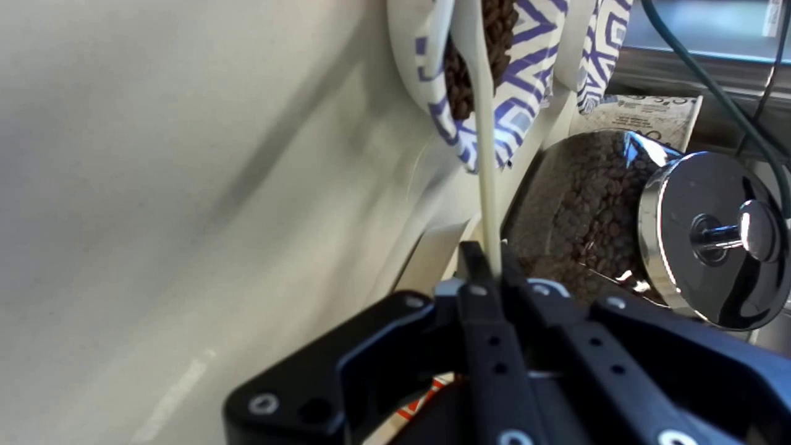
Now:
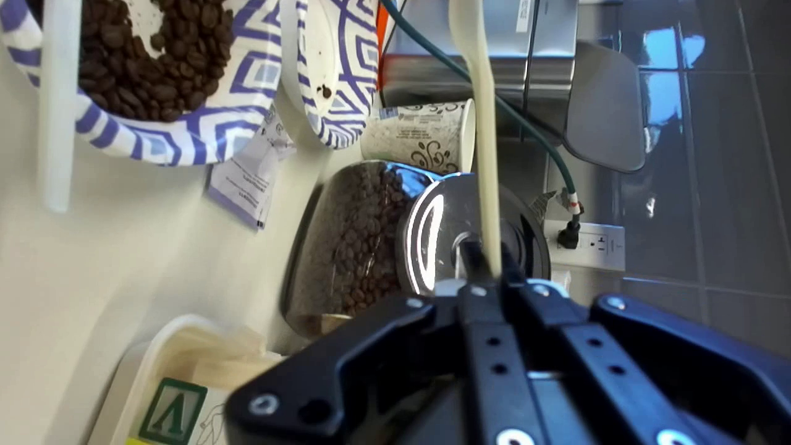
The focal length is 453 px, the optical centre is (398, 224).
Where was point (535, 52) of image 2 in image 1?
[784, 59]
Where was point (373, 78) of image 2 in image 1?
[615, 56]
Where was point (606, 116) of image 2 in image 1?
out of view
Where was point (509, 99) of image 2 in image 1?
[742, 104]
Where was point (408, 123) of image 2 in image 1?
[628, 111]
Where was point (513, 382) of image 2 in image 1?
on the gripper
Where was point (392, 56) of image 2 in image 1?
hidden
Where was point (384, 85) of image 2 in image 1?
hidden
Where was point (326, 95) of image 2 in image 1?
hidden
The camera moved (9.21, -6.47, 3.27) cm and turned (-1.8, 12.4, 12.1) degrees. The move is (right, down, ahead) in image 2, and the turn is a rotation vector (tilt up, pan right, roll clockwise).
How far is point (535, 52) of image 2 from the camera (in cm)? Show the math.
Same point in image 1: (784, 59)
Lens distortion: small
With the camera's turn undone = (784, 59) rotated by (1.8, -12.4, -12.1) degrees = (606, 7)
Shift in x = 606 - 535 = 71 px
Pixels from centre = 606 - 398 = 208 px
Depth = (focal length * move right - pixels from centre * move ahead) / shift = (453 * 9.21 - 208 * 3.27) / 71 = (4172.13 - 680.16) / 71 = 3491.97 / 71 = 49.2 cm
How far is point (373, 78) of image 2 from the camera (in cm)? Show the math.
Same point in image 1: (615, 56)
Lens distortion: small
With the camera's turn undone = (615, 56) rotated by (1.8, -12.4, -12.1) degrees = (469, 22)
Shift in x = 469 - 373 = 96 px
Pixels from centre = 469 - 398 = 71 px
Depth = (focal length * move right - pixels from centre * move ahead) / shift = (453 * 9.21 - 71 * 3.27) / 96 = (4172.13 - 232.17) / 96 = 3939.96 / 96 = 41.0 cm
